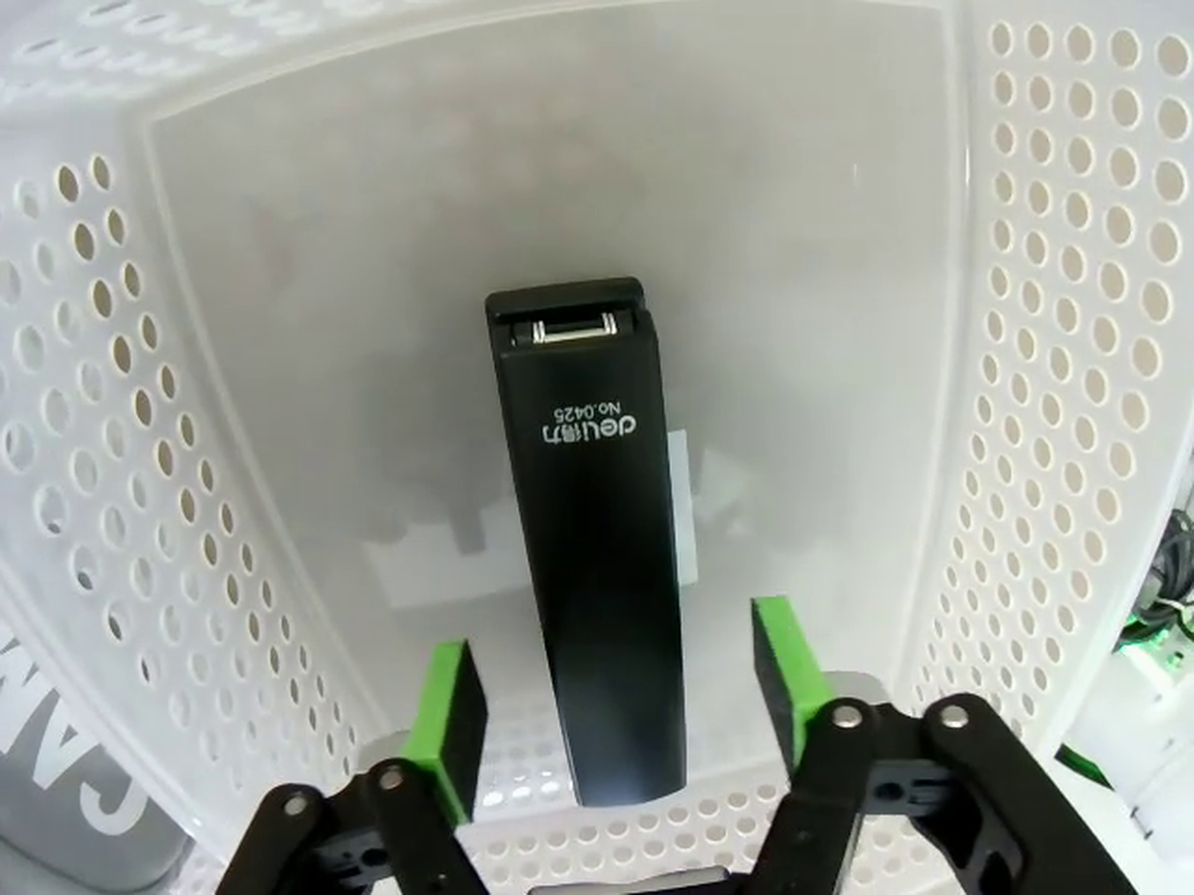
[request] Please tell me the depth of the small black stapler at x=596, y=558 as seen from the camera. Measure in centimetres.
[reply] about 14.0 centimetres
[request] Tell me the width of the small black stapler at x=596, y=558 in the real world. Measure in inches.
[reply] about 1.2 inches
